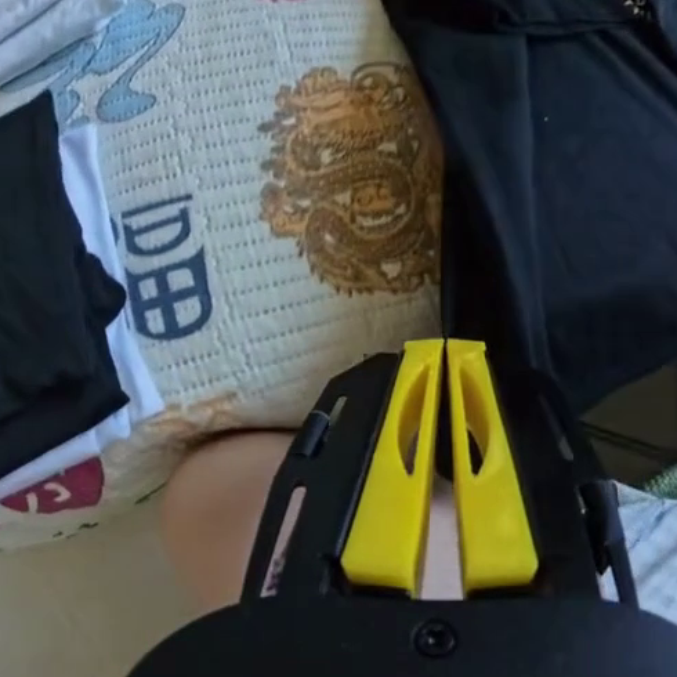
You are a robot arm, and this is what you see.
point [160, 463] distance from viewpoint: 10.9 inches
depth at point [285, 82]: 10.8 inches
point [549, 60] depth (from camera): 10.8 inches
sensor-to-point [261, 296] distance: 10.2 inches
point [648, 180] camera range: 11.4 inches
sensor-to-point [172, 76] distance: 10.4 inches
